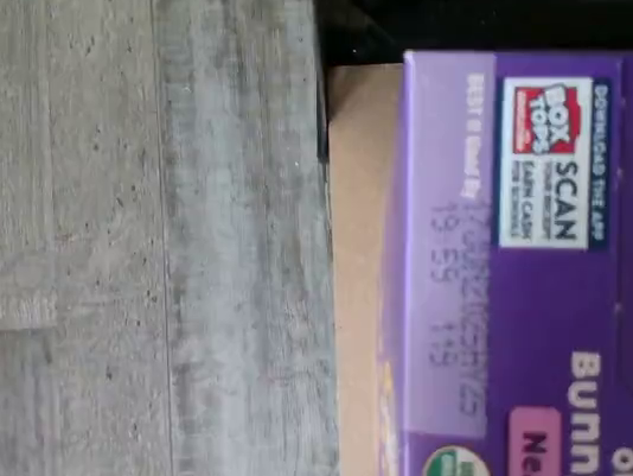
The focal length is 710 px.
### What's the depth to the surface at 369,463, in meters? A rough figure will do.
Approx. 0.30 meters.

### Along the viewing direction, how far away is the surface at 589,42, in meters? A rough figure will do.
Approx. 0.26 meters.

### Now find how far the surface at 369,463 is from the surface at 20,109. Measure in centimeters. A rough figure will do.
Approx. 26 centimeters.

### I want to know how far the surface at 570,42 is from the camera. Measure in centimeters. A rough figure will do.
Approx. 26 centimeters.

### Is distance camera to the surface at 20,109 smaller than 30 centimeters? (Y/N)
N.

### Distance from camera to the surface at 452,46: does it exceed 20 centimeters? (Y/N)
Y.

